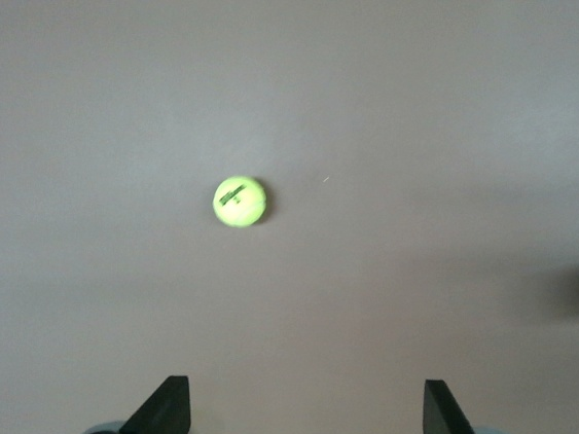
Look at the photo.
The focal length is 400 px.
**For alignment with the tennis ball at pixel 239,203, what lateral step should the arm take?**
left by 114 millimetres

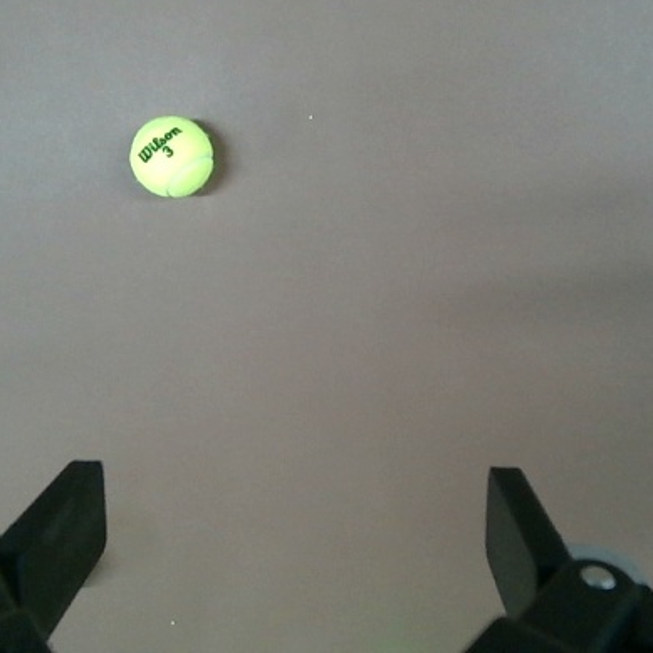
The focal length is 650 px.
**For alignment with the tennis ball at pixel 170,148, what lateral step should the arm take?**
left by 127 millimetres

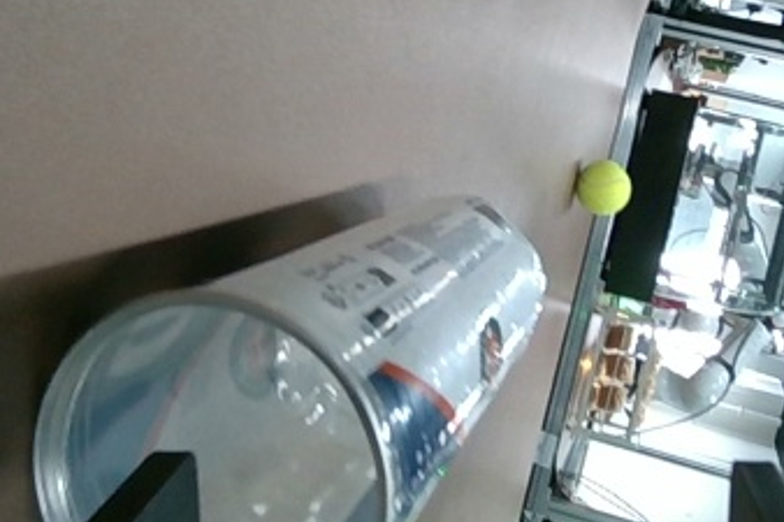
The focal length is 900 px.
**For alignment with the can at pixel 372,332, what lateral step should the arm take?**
left by 22 millimetres

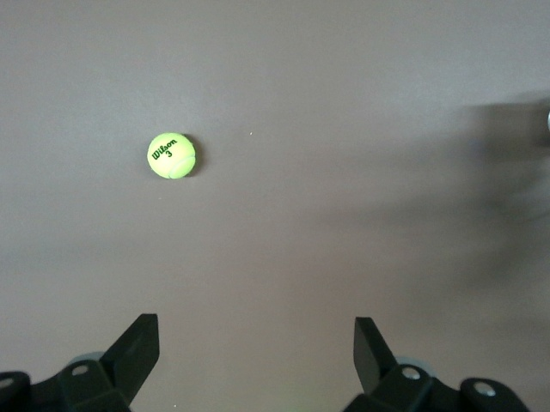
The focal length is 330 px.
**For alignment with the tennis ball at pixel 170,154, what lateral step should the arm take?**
left by 143 millimetres

